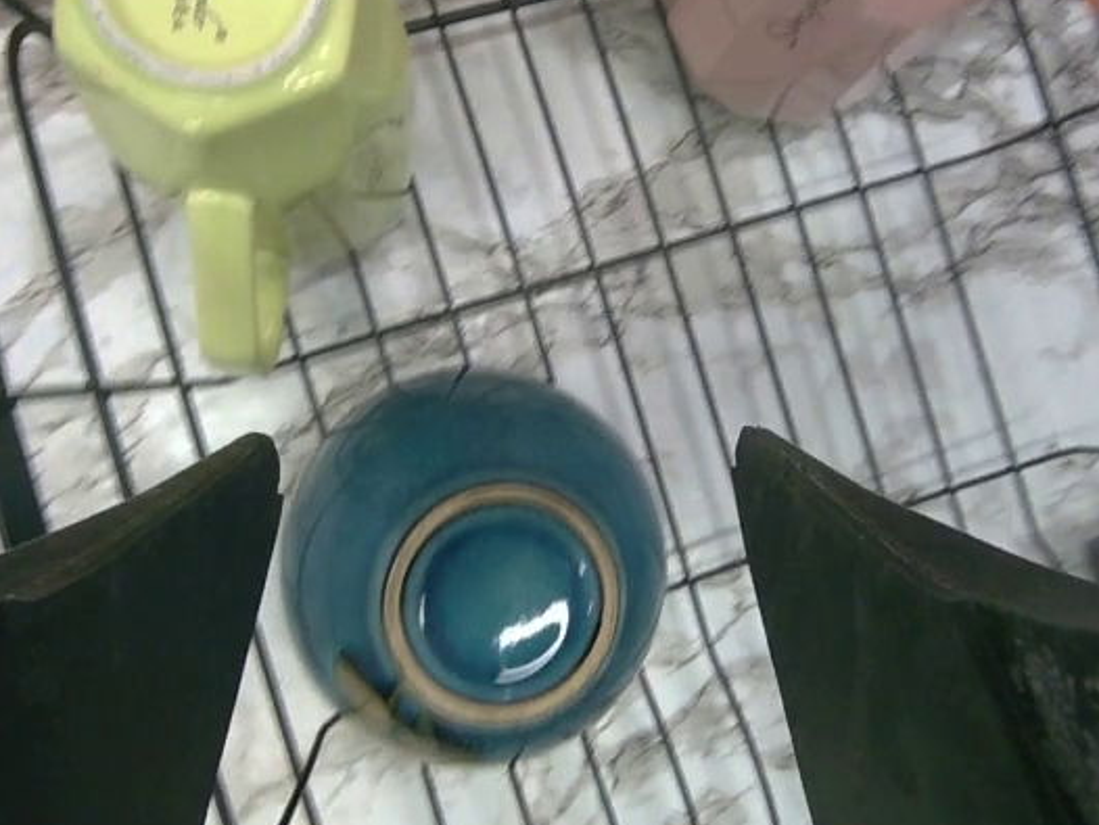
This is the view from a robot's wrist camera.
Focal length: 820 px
Q: Could you estimate how far the mug at (232, 36) is from the camera (centimetres)? Round it. Tell me briefly.
A: The camera is 16 cm from the mug at (232, 36).
Q: What would you say the width of the teal-blue bowl is (centimetres)? Round it. Tell me briefly.
A: roughly 10 cm
